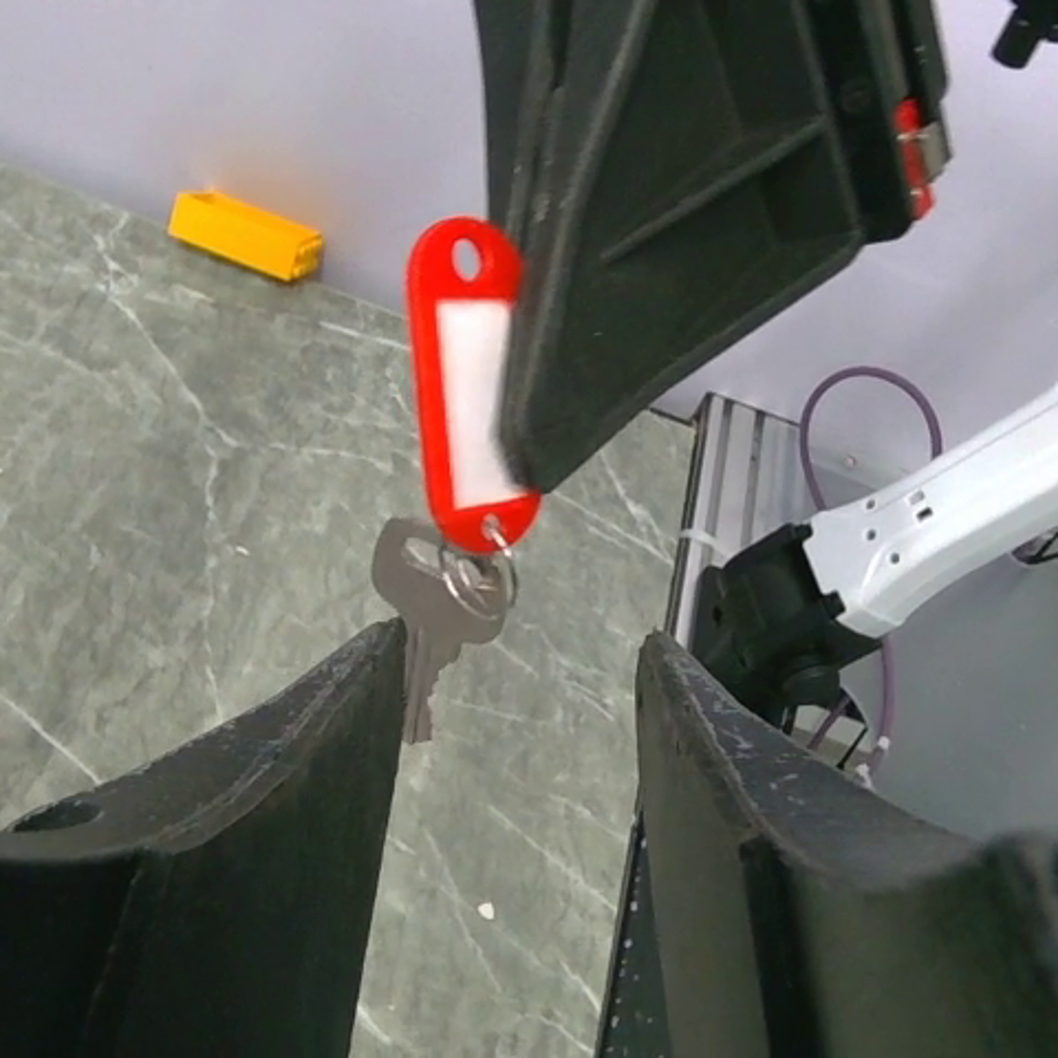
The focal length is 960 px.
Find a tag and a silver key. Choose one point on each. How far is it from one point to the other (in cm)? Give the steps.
Tag: at (459, 303), depth ≈ 13.6 cm
Silver key: at (446, 589), depth ≈ 15.0 cm
Difference across the image ≈ 4.2 cm
Depth difference = 15.0 - 13.6 = 1.4 cm
Distance = √(difference across the image² + depth difference²) = √(4.2² + 1.4²) = 4.4 cm
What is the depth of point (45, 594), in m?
0.543
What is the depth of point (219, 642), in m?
0.558
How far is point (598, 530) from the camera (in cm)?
69.9
